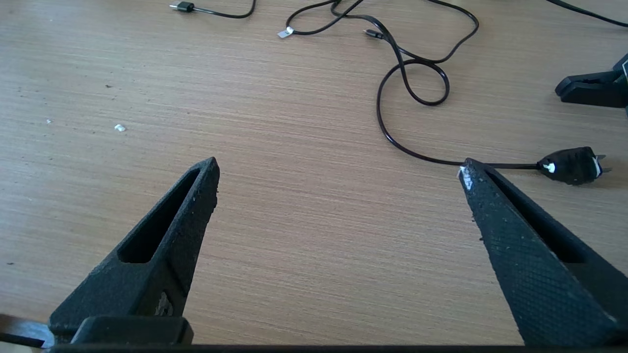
If I'm looking through this camera, how far away is point (368, 334)? Round it.
Answer: Roughly 22 cm.
If I'm looking through this camera, how far away is point (144, 309)? Round it.
Answer: Roughly 7 cm.
How far does the camera sit from point (53, 33)? Round it.
Answer: Roughly 38 cm.
How far does point (403, 60) lie from the point of view of this shot? Round it.
Answer: Roughly 34 cm.
what is distance of point (65, 251) to the camera
Round it.
Answer: Roughly 26 cm.
50 cm — is point (582, 28) closer than that to the camera? Return a boolean.
Answer: True
Give me the range from the camera to point (352, 309). Round it.
Answer: Roughly 23 cm.
